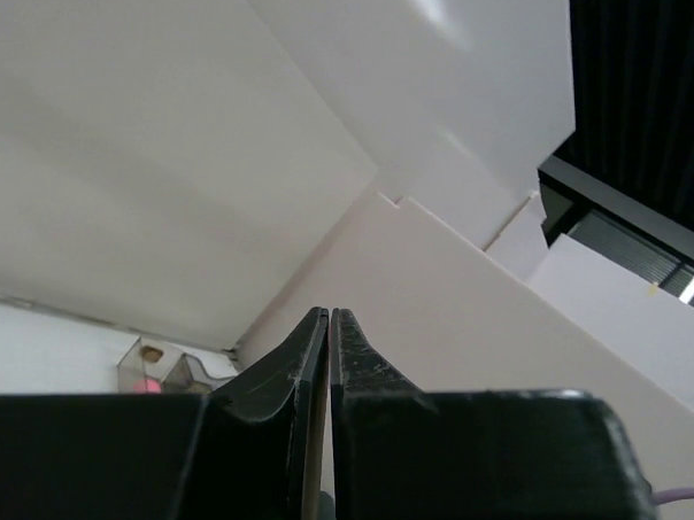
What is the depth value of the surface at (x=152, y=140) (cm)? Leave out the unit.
66.6
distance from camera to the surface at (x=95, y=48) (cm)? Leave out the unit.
55.5
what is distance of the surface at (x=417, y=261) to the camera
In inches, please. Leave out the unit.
37.5
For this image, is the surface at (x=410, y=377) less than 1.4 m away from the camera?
Yep
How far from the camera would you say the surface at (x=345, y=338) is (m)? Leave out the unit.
0.111
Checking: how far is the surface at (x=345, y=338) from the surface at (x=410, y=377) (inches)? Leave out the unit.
31.7
